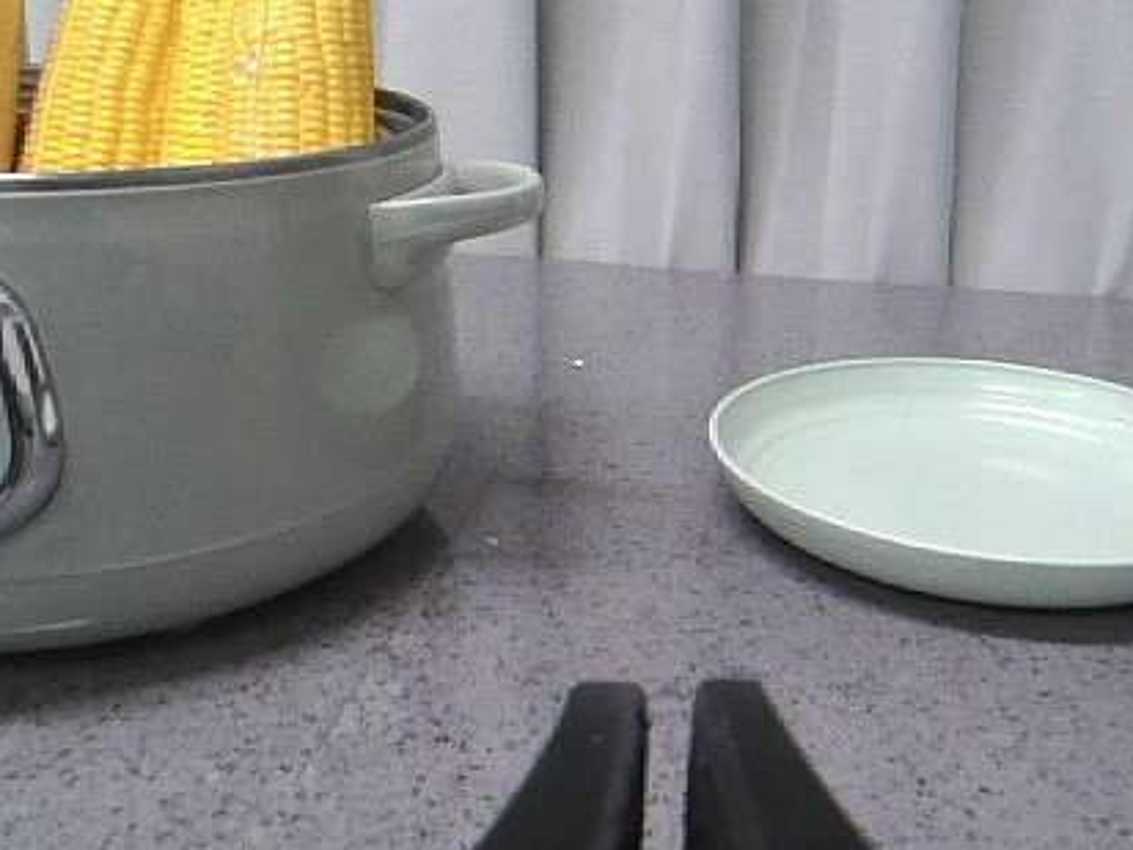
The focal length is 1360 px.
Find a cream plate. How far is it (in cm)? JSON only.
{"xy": [983, 482], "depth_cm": 50.1}
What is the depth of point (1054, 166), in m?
0.801
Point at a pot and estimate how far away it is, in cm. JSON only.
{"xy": [108, 402], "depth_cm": 33.3}
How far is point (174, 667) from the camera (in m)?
0.377
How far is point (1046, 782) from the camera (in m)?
0.343
